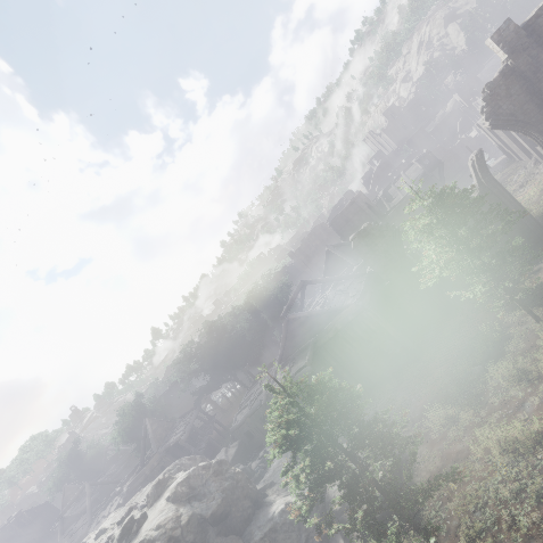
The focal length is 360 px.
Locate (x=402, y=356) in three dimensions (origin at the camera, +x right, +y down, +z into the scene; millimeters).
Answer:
(8647, 5650, 23338)

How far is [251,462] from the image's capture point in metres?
29.2

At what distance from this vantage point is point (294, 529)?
14.5 metres

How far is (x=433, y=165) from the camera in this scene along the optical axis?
178 feet

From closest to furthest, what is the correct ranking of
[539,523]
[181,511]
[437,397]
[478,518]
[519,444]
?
1. [539,523]
2. [478,518]
3. [519,444]
4. [181,511]
5. [437,397]

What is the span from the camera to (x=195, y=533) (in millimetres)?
14012

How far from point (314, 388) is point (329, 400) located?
545 millimetres

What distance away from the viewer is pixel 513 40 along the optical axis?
20438 millimetres

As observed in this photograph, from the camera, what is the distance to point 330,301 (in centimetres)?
2513

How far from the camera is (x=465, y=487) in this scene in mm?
12456

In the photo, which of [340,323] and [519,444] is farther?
[340,323]

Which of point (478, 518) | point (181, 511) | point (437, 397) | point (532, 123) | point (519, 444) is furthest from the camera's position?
point (532, 123)

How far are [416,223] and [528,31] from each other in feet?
46.1

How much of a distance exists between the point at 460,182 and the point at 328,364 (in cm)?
6065

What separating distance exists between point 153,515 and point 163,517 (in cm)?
133

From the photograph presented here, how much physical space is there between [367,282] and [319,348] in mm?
5929

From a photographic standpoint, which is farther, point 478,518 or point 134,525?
point 134,525

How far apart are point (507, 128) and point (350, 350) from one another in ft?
56.3

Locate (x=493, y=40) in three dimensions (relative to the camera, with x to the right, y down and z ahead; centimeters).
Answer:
(1288, -1330, 2076)

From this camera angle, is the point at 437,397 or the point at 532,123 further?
the point at 532,123

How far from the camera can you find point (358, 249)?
83.0ft

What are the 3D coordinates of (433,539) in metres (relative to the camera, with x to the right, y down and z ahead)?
(4.44, 7.33, 9.55)

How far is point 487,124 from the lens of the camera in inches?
866
